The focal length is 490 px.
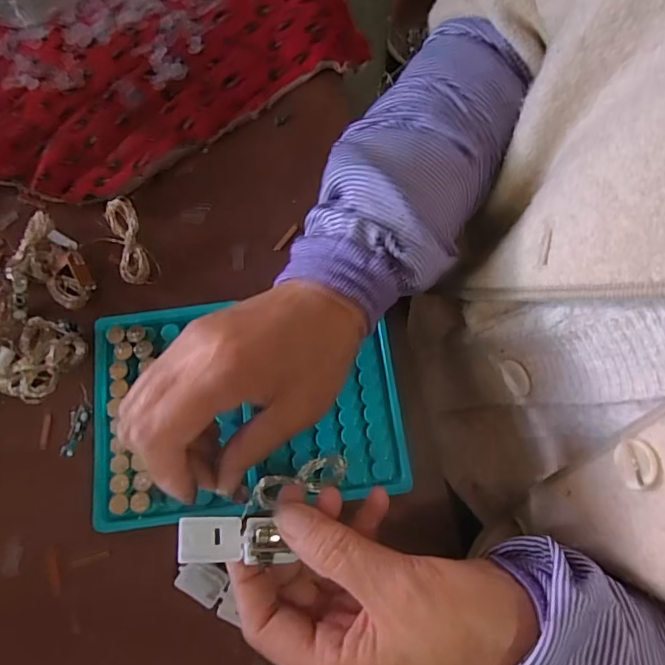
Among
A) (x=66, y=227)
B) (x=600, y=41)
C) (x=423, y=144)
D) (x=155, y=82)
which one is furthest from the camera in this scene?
(x=155, y=82)

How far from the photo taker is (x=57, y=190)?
1.175 ft

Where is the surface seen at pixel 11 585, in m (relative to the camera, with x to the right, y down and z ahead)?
(-0.188, 0.148, 0.279)

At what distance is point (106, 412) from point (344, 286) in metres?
0.171

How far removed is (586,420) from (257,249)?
234 millimetres

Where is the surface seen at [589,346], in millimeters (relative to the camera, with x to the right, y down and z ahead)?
(131, 8, 252)

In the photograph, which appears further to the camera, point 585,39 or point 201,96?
point 201,96

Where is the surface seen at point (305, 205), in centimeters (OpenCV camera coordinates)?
(-1.9, -8.9, 36.2)

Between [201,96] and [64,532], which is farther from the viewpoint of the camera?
[201,96]

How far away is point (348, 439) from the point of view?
11.86 inches

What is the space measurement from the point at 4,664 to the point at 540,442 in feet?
1.117

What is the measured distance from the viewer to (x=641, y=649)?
0.642ft

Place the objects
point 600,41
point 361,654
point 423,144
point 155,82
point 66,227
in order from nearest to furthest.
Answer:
point 361,654 < point 600,41 < point 423,144 < point 66,227 < point 155,82

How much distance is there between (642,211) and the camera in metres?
0.205

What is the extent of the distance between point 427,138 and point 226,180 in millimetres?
156

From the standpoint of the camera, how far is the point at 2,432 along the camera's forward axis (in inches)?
12.17

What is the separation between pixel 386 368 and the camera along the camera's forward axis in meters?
0.317

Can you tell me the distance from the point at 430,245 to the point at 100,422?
0.223 m

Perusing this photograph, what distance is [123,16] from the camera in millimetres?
418

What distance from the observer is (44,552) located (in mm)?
284

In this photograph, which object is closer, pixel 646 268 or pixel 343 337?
pixel 646 268

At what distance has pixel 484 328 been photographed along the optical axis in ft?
0.983

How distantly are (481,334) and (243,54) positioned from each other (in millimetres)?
289
